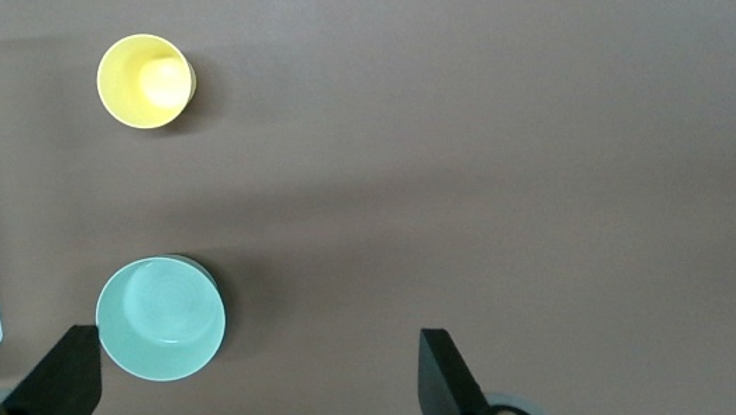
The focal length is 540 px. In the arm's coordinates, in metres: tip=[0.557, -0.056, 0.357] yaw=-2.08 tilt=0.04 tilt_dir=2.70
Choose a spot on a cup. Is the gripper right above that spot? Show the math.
Cup: pixel (145, 77)
Going straight down, the gripper lands at: (285, 149)
Offset right in the picture ≈ -0.134 m
Offset up in the picture ≈ 0.073 m
Picture right, in the arm's axes = (cos(yaw), sin(yaw)) = (cos(-2.08), sin(-2.08)) = (-0.487, -0.873)
Picture up, in the arm's axes = (-sin(yaw), cos(yaw)) = (0.873, -0.487)
Move = offset right × picture right + offset up × picture up = -0.134 × (-0.487, -0.873) + 0.073 × (0.873, -0.487) = (0.129, 0.081) m
Goal = tip + move = (0.557, -0.056) + (0.129, 0.081) = (0.686, 0.025) m
Distance to move = √(0.129² + 0.081²) = 0.152 m
Lined up (within 0.02 m)? 0.152 ≥ 0.02, so no
